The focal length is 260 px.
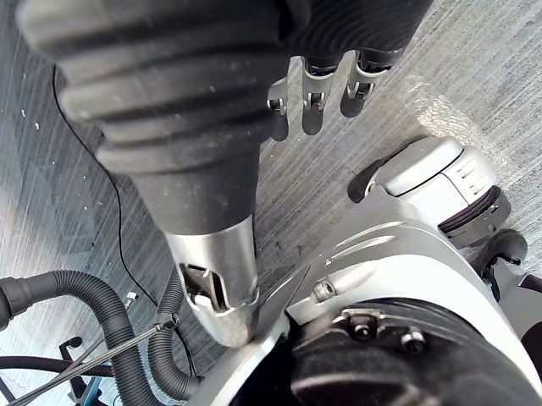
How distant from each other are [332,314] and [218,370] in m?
0.041

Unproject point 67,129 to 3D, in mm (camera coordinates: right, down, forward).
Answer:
(-751, -313, 973)

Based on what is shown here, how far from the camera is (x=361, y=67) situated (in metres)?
0.129

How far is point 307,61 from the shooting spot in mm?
131

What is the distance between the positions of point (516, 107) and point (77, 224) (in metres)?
1.366

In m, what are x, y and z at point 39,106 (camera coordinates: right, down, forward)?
(-0.901, -0.423, 1.015)

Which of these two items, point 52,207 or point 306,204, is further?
point 52,207

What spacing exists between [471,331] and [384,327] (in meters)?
0.025

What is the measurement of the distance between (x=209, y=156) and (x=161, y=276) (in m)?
0.942

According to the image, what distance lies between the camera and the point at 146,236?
897mm

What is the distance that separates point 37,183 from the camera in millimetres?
1090

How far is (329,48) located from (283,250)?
2.114ft

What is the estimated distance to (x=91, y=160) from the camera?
0.948m

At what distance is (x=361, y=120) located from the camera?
0.563 m

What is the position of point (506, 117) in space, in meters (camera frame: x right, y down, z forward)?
(0.462, -0.182, 0.492)

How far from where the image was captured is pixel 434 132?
52.8cm

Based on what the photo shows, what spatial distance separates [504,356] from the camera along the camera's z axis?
0.070m

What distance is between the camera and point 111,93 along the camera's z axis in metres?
0.047

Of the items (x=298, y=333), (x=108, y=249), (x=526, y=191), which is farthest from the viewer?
(x=108, y=249)

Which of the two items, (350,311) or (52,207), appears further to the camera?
(52,207)

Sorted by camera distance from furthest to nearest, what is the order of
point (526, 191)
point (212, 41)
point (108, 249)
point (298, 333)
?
point (108, 249) → point (526, 191) → point (298, 333) → point (212, 41)

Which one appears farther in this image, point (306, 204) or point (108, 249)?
point (108, 249)

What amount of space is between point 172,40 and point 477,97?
0.651 m
